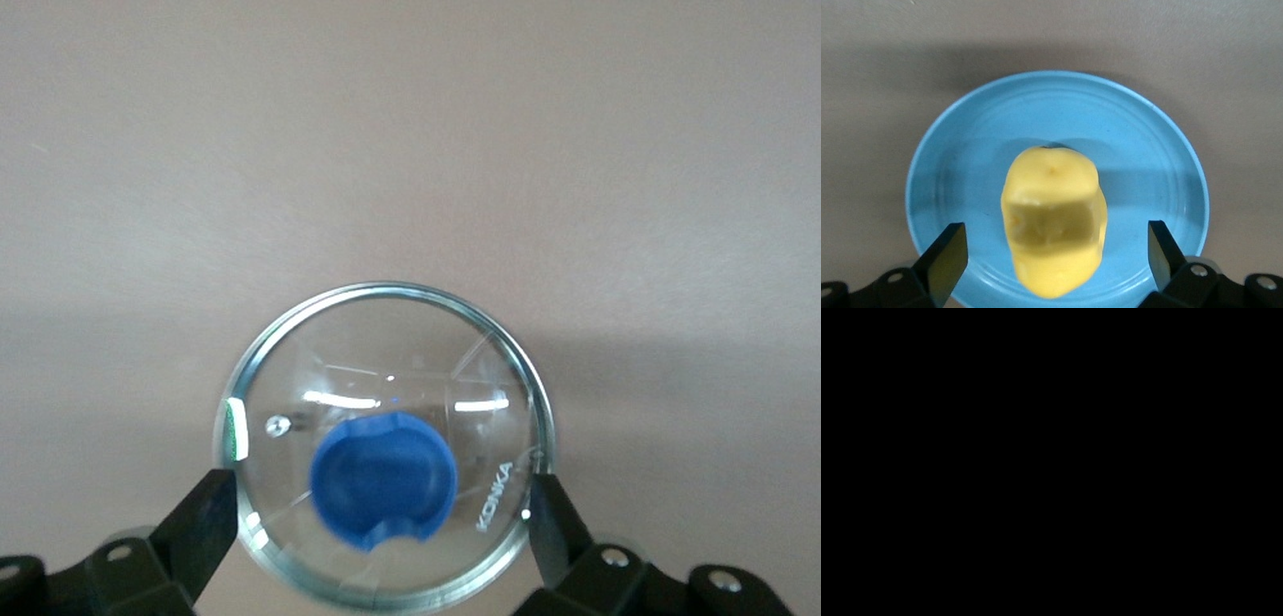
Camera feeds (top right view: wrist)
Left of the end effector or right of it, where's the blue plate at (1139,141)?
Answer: I'm going with right.
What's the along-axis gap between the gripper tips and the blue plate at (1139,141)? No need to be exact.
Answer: Looks like 0.05m.
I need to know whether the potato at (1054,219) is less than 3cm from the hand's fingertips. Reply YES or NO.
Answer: YES
